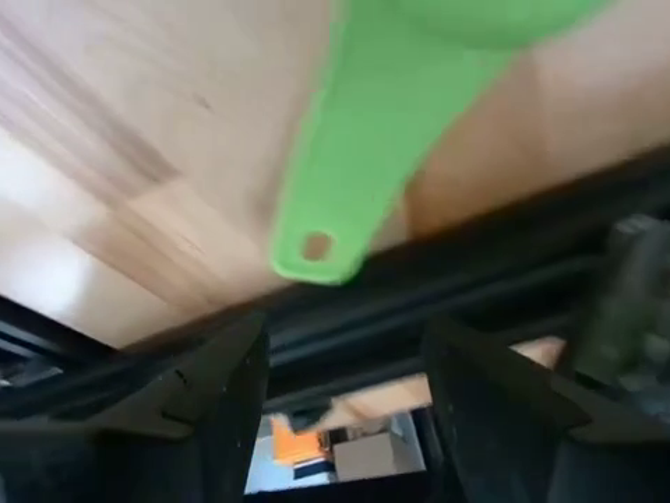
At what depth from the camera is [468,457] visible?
0.274 ft

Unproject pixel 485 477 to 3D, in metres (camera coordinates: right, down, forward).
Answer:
(0.025, 0.038, 0.078)

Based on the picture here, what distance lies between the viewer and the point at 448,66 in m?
0.101

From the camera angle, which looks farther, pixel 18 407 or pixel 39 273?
pixel 18 407

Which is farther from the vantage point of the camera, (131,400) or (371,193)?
(371,193)

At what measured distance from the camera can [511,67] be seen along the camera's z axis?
0.107 metres

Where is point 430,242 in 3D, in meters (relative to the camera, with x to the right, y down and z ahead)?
(0.032, -0.003, 0.153)

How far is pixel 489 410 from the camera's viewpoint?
2.97 inches

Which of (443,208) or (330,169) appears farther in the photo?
(443,208)

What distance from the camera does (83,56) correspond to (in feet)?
0.294

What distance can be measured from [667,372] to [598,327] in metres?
0.019

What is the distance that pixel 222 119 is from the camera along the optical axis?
0.108 meters

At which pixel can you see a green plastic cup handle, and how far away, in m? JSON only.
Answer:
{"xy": [384, 141], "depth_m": 0.116}

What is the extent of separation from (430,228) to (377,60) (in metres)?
0.069

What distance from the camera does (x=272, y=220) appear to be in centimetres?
14.0

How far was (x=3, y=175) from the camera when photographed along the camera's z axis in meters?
0.111

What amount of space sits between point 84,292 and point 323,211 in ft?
0.310

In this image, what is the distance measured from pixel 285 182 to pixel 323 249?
25 mm
